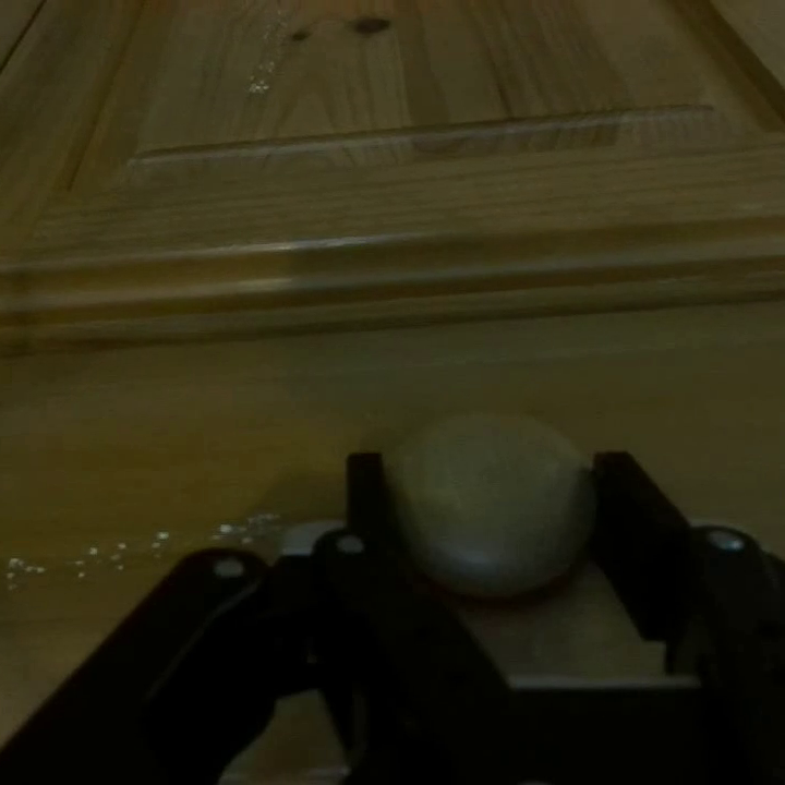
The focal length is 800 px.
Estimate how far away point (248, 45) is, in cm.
37.4
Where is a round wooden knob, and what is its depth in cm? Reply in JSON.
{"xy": [486, 472], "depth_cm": 16.7}
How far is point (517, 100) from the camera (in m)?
0.319
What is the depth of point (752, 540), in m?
0.127
